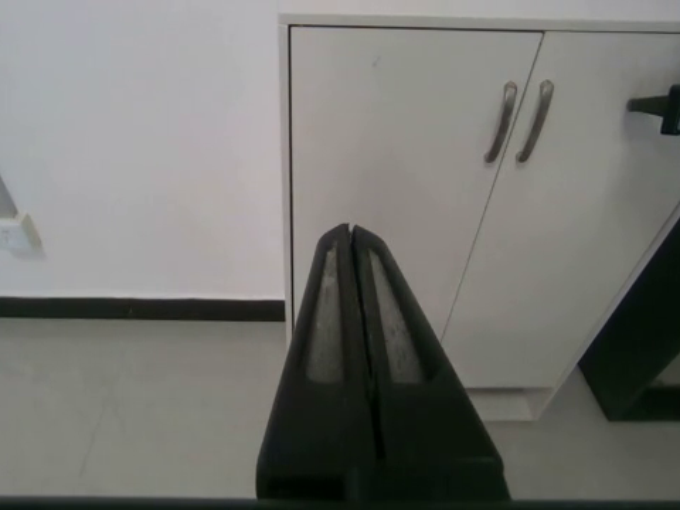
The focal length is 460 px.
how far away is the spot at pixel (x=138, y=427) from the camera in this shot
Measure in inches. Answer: 34.8 inches from the camera.
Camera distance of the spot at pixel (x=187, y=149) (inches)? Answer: It's roughly 31.4 inches from the lens.
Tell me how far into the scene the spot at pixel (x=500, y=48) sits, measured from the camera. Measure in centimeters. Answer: 45.2 centimeters.
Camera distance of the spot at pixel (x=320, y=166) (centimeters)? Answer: About 51.6 centimeters.
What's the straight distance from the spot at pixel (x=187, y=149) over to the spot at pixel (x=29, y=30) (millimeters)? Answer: Best guess: 279 millimeters.
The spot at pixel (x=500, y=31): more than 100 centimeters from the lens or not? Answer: no
